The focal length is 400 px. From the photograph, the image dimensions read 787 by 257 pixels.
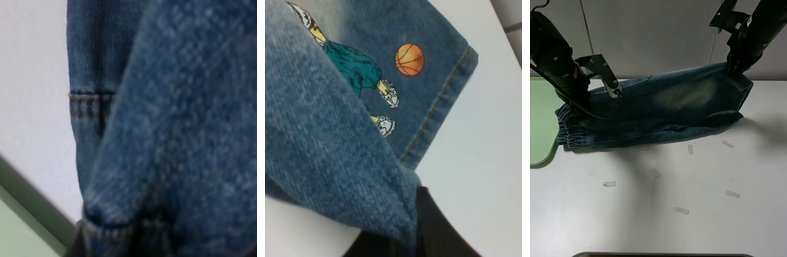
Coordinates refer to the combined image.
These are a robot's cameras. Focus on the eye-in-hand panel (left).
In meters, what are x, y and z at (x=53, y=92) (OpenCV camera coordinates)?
(-0.039, -0.019, 0.208)

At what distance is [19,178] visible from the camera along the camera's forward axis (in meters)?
0.23

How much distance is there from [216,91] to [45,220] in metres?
0.16

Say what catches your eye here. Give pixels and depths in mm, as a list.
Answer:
- denim shorts (221, 142): 90 mm

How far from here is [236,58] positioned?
0.284ft

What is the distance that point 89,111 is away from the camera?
0.15 metres

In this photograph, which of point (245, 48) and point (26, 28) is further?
point (26, 28)

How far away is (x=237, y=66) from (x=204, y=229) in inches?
1.39

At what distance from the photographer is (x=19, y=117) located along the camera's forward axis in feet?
0.72

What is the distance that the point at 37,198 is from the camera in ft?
0.73

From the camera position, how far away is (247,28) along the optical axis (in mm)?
85

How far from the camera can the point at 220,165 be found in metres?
0.09

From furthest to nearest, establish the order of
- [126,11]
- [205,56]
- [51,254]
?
[51,254], [126,11], [205,56]

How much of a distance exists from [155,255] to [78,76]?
3.14 inches

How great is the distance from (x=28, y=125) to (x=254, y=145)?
15.3cm

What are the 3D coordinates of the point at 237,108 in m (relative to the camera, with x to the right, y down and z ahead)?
(0.023, -0.004, 0.089)

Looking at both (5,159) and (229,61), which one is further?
(5,159)

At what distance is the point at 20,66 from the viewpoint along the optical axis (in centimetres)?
21.2
